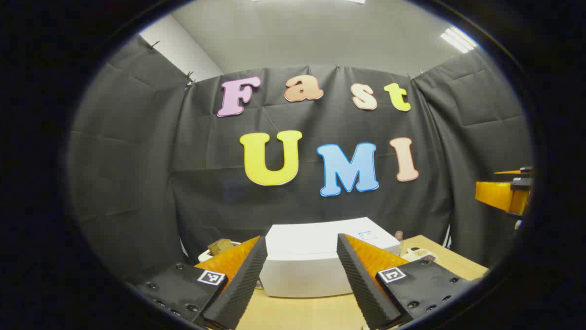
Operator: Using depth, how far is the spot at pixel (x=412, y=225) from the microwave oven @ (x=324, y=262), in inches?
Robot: Best guess: 31.8in.
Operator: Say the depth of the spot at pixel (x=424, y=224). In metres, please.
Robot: 0.710m from the camera.
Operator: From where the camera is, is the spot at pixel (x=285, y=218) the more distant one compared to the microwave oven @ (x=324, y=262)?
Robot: yes
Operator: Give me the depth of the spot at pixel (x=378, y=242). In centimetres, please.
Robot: Roughly 36.2cm from the viewpoint.
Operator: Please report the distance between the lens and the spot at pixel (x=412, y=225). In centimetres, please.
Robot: That's 72.4cm.
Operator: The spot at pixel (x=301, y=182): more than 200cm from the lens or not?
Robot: no
